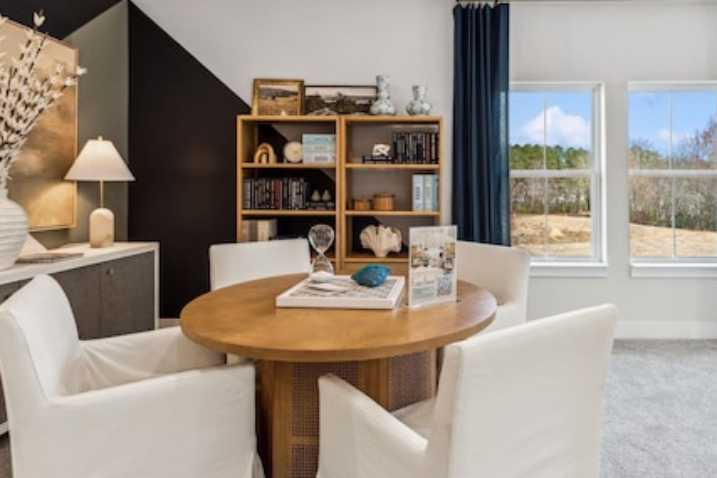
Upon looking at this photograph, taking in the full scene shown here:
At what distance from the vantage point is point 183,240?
381 centimetres

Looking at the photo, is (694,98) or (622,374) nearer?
(622,374)

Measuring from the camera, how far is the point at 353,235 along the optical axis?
3.59m

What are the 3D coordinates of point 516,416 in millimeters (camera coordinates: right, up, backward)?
(320, -356, -894)

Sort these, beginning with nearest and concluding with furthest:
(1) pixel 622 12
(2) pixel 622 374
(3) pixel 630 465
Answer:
(3) pixel 630 465 → (2) pixel 622 374 → (1) pixel 622 12

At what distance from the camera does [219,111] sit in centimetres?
370

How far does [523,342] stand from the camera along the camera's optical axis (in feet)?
2.80

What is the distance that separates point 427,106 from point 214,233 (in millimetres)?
1914

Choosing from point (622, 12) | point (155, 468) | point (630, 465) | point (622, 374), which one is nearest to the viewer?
point (155, 468)

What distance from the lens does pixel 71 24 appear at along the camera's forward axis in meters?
3.27

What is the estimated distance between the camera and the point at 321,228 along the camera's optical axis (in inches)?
76.0

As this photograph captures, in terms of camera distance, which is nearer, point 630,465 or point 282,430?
point 282,430

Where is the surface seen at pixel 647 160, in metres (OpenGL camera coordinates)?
(2.32, 0.63, -3.32)

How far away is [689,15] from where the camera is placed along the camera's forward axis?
10.1 ft

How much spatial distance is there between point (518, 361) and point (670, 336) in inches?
127

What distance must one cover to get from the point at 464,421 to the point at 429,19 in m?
3.29

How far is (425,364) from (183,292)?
9.13 ft

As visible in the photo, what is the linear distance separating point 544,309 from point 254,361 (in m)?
2.64

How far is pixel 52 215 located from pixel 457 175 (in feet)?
8.58

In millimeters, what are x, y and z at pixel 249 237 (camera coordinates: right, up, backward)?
(-755, 19, -3462)

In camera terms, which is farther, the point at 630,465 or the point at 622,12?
the point at 622,12

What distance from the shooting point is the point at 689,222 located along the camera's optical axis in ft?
10.8

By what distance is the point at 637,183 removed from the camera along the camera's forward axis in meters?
3.34
